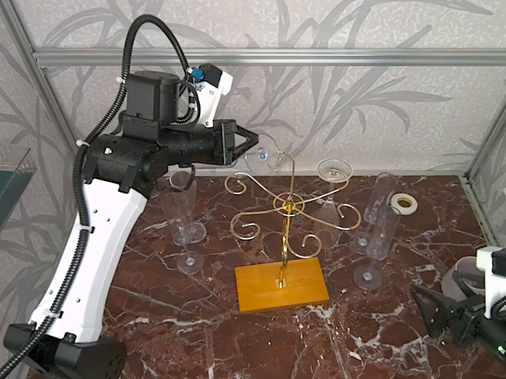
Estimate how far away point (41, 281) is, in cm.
104.1
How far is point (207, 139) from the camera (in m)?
0.591
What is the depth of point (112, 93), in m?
1.066
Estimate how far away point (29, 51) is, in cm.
93.5
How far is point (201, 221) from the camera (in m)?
1.120
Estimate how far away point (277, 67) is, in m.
1.013
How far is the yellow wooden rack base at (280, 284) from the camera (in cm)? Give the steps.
True span: about 21.5 cm
Edge pixels: (237, 289), (324, 278)
Apparent span = sqrt((324 - 237)^2 + (289 - 278)^2) = 88 px
Focal length: about 400 px
Distance = focal length * true span / apparent span = 400 * 21.5 / 88 = 97.7 cm
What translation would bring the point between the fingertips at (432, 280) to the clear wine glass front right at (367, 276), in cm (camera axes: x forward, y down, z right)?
35.5, 5.3, -1.1
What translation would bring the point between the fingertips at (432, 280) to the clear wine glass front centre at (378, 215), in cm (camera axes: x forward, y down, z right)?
35.5, -9.8, 1.6
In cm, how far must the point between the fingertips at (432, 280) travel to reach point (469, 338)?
10.6
